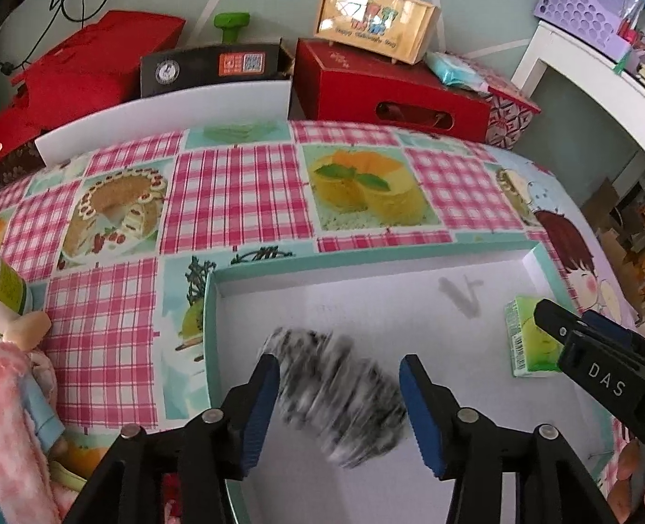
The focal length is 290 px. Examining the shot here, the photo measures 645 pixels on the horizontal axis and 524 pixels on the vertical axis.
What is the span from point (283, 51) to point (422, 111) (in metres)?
0.241

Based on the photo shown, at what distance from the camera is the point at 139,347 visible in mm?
154

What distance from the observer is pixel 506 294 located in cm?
21.4

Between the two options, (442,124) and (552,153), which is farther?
(552,153)

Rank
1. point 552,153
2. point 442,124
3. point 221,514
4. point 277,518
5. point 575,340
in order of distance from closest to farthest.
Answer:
point 221,514
point 575,340
point 277,518
point 442,124
point 552,153

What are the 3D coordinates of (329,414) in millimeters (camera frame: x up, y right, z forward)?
(-84, 3, 142)

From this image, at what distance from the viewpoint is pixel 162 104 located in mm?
282

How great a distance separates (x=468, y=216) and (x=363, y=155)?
0.412 feet

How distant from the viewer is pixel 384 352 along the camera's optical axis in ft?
0.569

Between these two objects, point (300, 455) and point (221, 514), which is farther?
point (300, 455)

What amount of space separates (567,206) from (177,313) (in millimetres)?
523

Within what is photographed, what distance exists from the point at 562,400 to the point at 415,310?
0.168 meters

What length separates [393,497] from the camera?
12.1cm

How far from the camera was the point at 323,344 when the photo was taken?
0.547ft

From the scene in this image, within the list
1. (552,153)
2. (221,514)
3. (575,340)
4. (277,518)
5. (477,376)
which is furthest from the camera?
(552,153)

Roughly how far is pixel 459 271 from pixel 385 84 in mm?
318

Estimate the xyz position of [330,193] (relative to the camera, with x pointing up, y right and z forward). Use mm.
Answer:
(61, 7, 248)

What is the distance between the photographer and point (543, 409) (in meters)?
0.156

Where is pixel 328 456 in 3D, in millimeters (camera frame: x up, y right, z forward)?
(-108, 2, 134)

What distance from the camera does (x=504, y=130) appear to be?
519 millimetres

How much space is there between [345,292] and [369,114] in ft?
1.053

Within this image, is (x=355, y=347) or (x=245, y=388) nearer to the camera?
(x=245, y=388)

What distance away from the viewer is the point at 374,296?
0.195 metres
